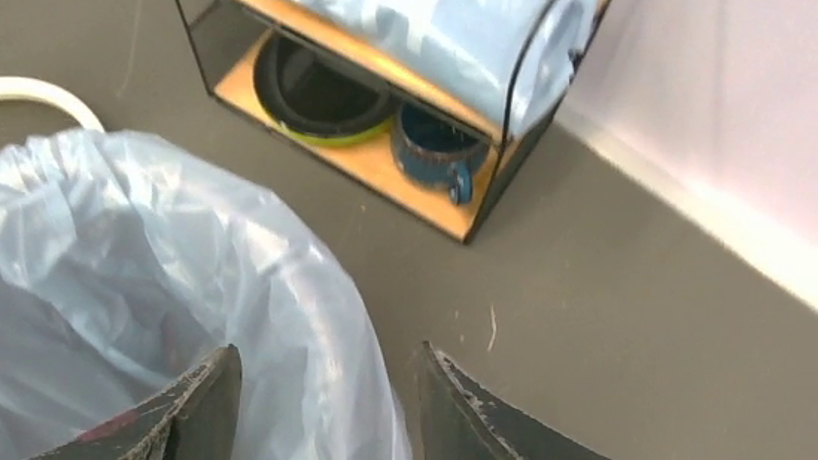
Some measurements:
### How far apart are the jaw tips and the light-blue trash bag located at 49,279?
It measures 0.161 m.

